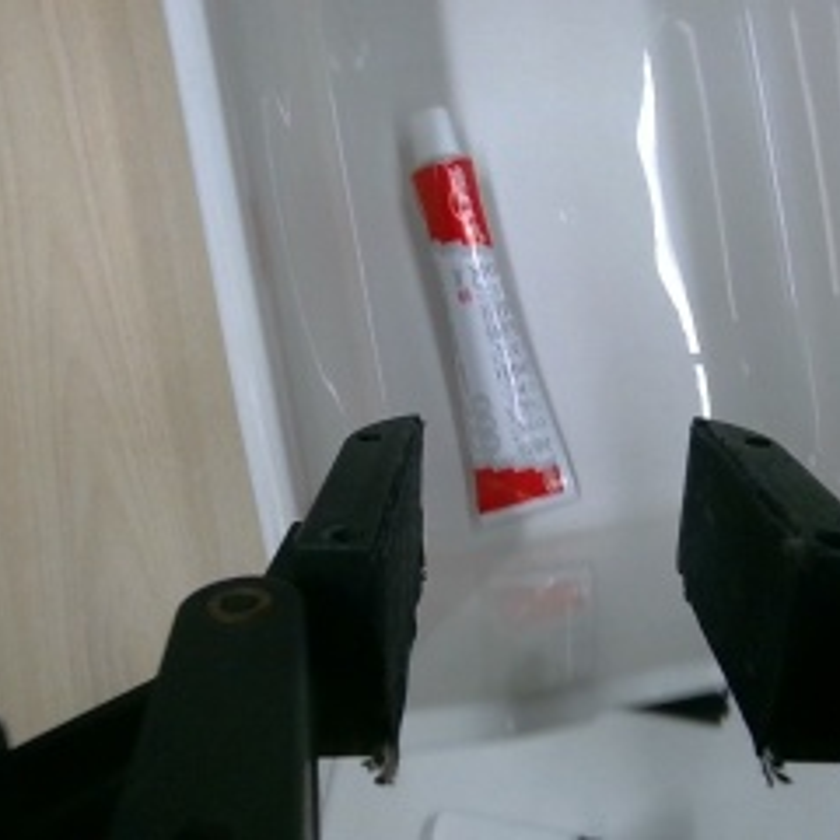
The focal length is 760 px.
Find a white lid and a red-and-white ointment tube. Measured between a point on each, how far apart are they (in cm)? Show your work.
White lid: pixel (432, 127), depth: about 25.8 cm
Red-and-white ointment tube: pixel (519, 456), depth: about 25.7 cm
Offset across the image: about 11.5 cm
Depth offset = 25.8 - 25.7 = 0.1 cm
Total distance = sqrt(offset across the image^2 + depth offset^2) = sqrt(11.5^2 + 0.1^2) = 11.5 cm
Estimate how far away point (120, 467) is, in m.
0.261
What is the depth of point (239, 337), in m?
0.263
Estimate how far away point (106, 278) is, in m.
0.260
